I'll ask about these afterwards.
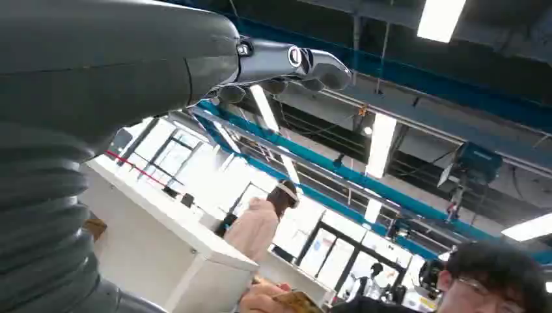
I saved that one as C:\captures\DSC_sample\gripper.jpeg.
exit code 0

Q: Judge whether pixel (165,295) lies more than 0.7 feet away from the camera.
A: Yes
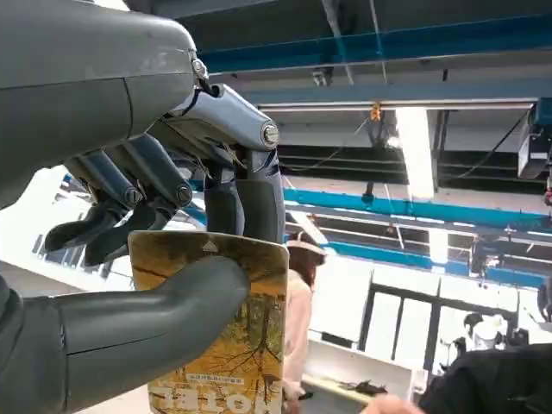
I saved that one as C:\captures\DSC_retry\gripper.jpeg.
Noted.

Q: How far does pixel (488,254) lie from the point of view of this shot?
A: Approximately 11.5 feet
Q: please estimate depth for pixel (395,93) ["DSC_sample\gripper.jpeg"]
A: Approximately 9.6 feet
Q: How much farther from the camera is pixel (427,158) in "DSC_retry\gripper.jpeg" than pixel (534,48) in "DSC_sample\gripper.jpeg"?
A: 3.9 feet
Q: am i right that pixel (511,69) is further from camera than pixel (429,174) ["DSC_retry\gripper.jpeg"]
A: No
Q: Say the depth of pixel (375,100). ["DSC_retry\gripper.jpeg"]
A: Approximately 7.8 feet
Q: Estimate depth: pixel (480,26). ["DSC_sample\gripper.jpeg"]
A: Approximately 5.7 feet
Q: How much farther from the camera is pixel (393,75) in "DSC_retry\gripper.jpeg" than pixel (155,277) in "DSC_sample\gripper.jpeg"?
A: 7.5 feet
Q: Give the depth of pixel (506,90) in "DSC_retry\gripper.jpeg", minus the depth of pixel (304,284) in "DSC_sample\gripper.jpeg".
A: -1.5 feet
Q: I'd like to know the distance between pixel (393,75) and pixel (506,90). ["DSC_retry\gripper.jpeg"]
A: Approximately 3.0 feet
